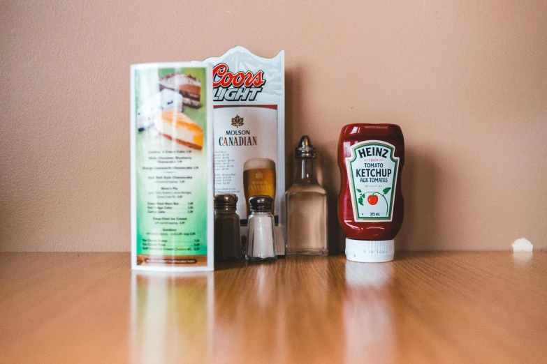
Could you figure out which of pixel (328, 97) and the dessert menu card is farther away?
1) the dessert menu card 2) pixel (328, 97)
2
What's the z-distance of the bottle of ketchup at (370, 190) from the camera?
1) 307 millimetres 2) 640 millimetres 3) 925 millimetres 4) 443 millimetres
3
The dessert menu card at (171, 167) to the white bottle cap at (369, 250), how far?
1) 1065 millimetres 2) 2105 millimetres 3) 539 millimetres 4) 273 millimetres
4
The salt shaker at (260, 230) — depth?
1) 2962 millimetres 2) 919 millimetres 3) 512 millimetres 4) 1650 millimetres
2
Does pixel (200, 209) lie farther from the camera than pixel (481, 28)?
1) No 2) Yes
1
Taking depth into account, what's the distance between the bottle of ketchup at (370, 190) and the salt shaker at (260, 230)?
1) 149 millimetres 2) 94 millimetres 3) 236 millimetres
1
